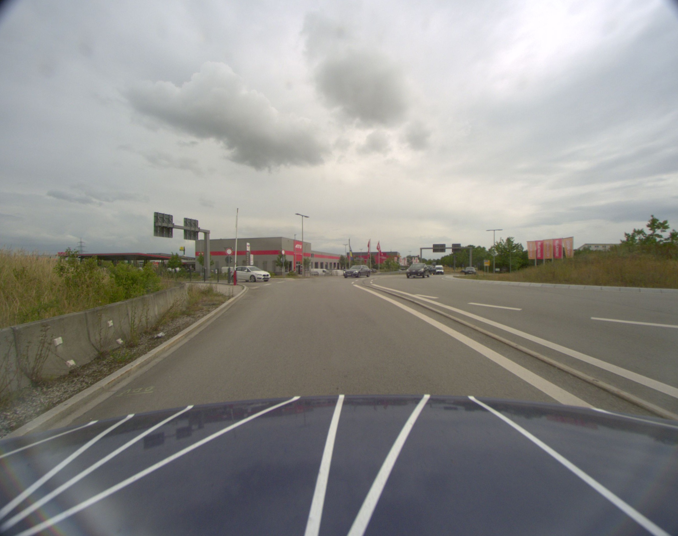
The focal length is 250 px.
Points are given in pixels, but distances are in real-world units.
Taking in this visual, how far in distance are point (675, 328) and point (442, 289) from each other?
8.41 m

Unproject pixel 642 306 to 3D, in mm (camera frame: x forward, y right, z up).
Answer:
(8032, 9794, -1231)

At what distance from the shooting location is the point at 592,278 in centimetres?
1455

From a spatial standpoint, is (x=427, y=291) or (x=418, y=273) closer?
(x=427, y=291)

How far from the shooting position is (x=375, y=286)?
16.9 m

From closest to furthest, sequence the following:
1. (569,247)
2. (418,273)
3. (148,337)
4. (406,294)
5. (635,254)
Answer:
1. (148,337)
2. (406,294)
3. (635,254)
4. (418,273)
5. (569,247)

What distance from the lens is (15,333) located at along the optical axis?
3.87 metres

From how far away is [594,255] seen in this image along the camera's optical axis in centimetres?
1845

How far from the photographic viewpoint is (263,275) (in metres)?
23.5

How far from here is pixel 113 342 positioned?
14.8ft

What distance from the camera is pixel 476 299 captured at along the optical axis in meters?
10.1

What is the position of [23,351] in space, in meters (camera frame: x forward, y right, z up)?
(3.02, -3.73, -0.99)

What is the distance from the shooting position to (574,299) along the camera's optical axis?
377 inches

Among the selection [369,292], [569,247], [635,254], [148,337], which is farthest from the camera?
[569,247]

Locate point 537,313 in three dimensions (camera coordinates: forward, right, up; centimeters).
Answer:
(742, 591, -136)

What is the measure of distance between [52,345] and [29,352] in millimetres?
272

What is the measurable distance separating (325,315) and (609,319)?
303 inches

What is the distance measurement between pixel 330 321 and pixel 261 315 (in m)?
2.41

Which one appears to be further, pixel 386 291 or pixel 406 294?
pixel 386 291

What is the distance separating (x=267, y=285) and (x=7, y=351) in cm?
1697

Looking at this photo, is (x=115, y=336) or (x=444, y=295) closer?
(x=115, y=336)

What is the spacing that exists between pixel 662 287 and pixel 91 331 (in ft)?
70.8

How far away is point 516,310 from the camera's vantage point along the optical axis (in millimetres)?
7884
